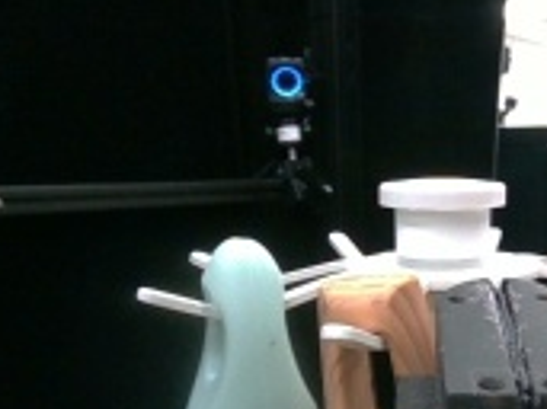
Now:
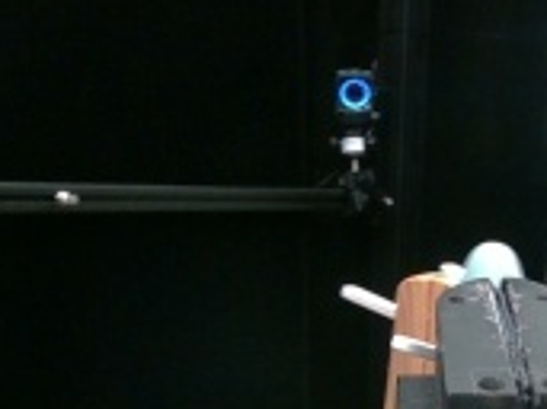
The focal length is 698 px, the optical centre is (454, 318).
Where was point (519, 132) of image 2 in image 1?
[453, 113]
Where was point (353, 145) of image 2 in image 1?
[289, 134]
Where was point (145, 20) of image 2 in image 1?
[61, 15]
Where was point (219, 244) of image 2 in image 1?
[156, 240]
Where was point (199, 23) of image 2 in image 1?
[119, 17]
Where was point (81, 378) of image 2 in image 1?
[21, 384]
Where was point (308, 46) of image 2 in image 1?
[236, 35]
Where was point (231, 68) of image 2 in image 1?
[157, 61]
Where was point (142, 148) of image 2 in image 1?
[68, 147]
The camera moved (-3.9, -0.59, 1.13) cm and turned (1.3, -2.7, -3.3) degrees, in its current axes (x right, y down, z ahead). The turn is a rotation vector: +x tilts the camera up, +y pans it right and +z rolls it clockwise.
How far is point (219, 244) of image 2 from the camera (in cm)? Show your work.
Same point in image 1: (156, 240)
Lens distortion: small
Without the rotation = (156, 240) rotated by (-1.3, 2.7, 3.3) degrees = (199, 242)
Disparity in x = 199 - 219 = -20 px
Pixels from centre = 199 - 454 = -255 px
Depth = (focal length * move right - pixels from centre * move ahead) / disparity = (698 * (-3.9) - (-255) * 1.13) / (-20) = (-2722.2 - (-288.15)) / (-20) = -2434.05 / (-20) = 121.7 cm
